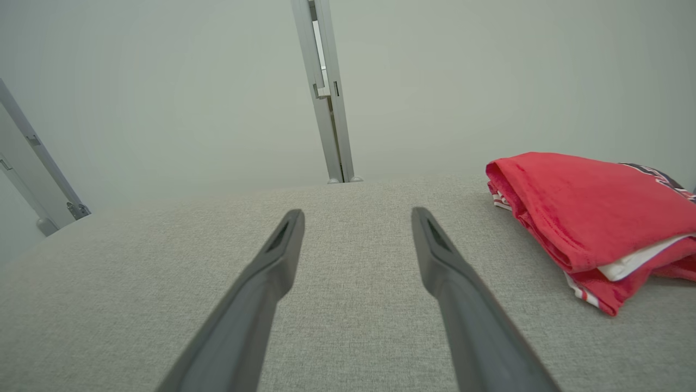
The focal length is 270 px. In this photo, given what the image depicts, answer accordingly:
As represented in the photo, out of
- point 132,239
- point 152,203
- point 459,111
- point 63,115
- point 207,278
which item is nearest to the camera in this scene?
point 207,278

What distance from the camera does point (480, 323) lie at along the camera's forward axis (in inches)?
2.47

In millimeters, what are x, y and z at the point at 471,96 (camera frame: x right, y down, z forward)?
(295, -228, 634)

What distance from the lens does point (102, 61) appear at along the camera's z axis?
2.305 feet

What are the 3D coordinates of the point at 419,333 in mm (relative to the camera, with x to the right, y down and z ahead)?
(55, 108, 205)

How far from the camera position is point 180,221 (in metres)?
0.421

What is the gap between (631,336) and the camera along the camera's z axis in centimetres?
17.9

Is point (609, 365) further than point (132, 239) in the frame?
No

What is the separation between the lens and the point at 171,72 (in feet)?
2.285

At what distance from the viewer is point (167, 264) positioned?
1.061ft

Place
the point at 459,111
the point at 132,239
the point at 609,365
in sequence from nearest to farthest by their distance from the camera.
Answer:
1. the point at 609,365
2. the point at 132,239
3. the point at 459,111

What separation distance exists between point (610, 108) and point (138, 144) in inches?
50.75

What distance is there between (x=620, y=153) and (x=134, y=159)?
1398 mm

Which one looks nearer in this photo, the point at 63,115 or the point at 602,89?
the point at 602,89

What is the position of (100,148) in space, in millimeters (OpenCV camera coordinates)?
(-806, -145, 848)

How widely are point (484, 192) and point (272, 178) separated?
0.613 m

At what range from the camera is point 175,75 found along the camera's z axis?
0.700 meters

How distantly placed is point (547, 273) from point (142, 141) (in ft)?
3.369

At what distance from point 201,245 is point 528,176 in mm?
396

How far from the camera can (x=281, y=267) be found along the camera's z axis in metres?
0.081

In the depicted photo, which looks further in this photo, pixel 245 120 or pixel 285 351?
pixel 245 120

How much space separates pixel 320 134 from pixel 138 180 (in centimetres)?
66.5

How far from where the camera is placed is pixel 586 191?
24.1cm
